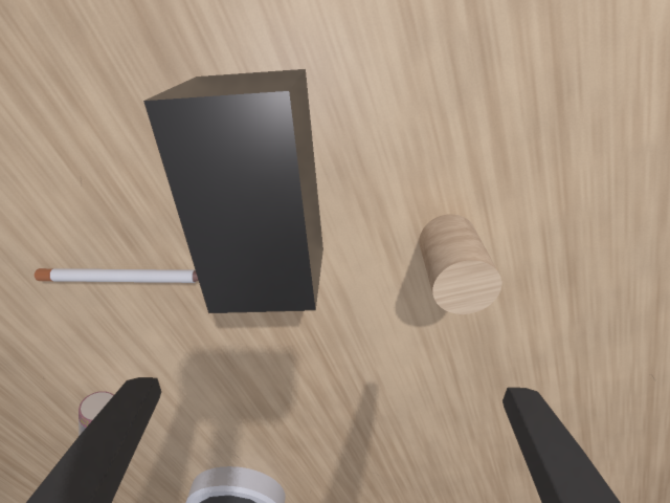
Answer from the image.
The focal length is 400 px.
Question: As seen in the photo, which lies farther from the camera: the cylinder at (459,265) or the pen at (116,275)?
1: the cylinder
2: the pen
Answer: 2

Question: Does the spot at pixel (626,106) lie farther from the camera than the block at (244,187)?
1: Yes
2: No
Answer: 1

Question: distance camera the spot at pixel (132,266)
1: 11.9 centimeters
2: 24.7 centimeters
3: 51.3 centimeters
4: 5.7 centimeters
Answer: 2

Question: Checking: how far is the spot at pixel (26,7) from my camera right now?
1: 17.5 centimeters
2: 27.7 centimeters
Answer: 1

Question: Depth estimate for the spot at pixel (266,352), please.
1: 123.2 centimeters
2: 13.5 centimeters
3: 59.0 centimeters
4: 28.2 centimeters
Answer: 4

